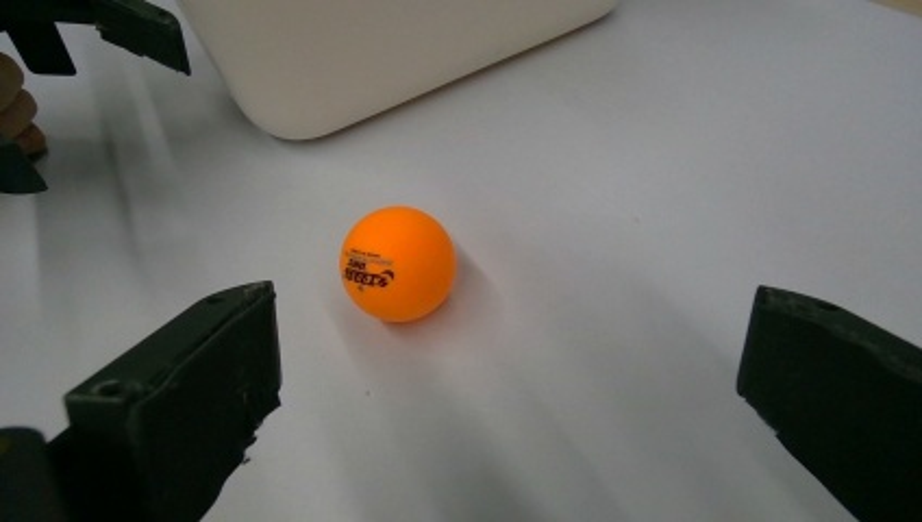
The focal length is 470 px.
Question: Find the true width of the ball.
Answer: The ball: about 38 millimeters.

